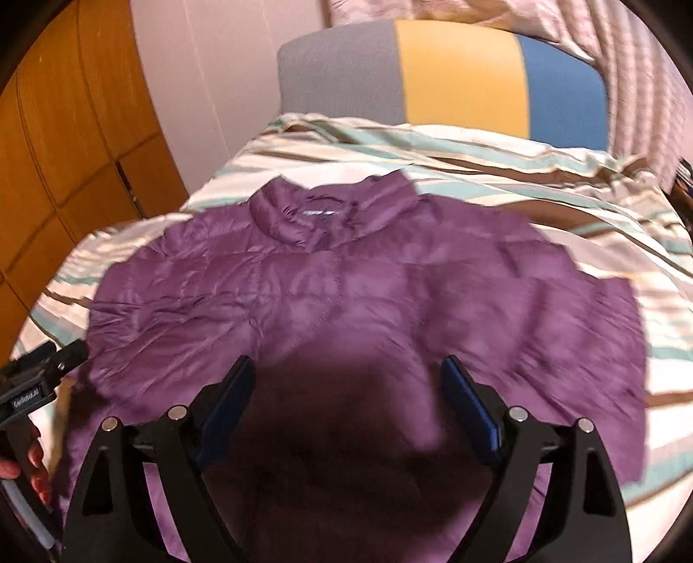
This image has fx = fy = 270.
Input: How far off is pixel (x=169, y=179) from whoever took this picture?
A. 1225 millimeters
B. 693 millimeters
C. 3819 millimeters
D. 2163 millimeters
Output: A.
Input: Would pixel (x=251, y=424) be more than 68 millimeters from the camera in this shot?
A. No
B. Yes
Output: B.
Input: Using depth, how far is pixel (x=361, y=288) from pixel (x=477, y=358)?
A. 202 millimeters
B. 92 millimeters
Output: B.
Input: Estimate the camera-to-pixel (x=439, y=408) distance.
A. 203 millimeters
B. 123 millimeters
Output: B.
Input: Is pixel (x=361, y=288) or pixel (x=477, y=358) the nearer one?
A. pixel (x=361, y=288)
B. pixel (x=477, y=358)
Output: B.
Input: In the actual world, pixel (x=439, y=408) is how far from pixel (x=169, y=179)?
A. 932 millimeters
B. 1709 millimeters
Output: B.
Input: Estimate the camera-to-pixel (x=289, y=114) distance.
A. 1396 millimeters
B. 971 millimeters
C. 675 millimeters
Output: C.
